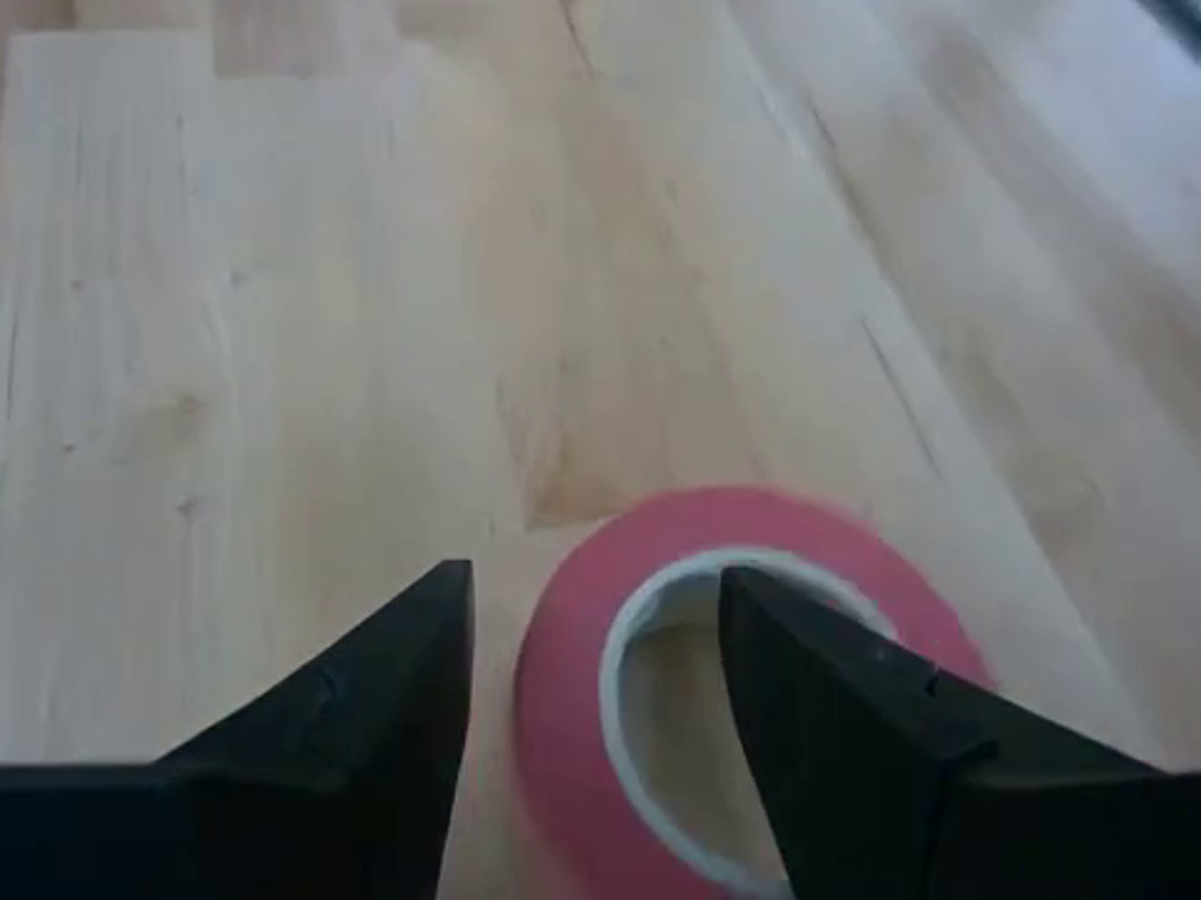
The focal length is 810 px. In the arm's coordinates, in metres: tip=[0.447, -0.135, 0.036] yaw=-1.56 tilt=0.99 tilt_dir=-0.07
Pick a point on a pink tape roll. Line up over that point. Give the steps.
Pink tape roll: pixel (694, 533)
Spot straight below the gripper: (600, 600)
Offset right in the picture ≈ 0.013 m
Offset up in the picture ≈ 0.009 m
Picture right, in the arm's axes = (cos(yaw), sin(yaw)) = (cos(-1.56), sin(-1.56)) = (0.011, -1.000)
Picture up, in the arm's axes = (-sin(yaw), cos(yaw)) = (1.000, 0.011)
Move = offset right * picture right + offset up * picture up = 0.013 * (0.011, -1.000) + 0.009 * (1.000, 0.011) = (0.009, -0.013) m
New position = tip + move = (0.447, -0.135) + (0.009, -0.013) = (0.456, -0.148) m
Distance to move = sqrt(0.009^2 + (-0.013)^2) = 0.016 m
Already lined up (within 0.02 m)? 0.016 < 0.02, so yes
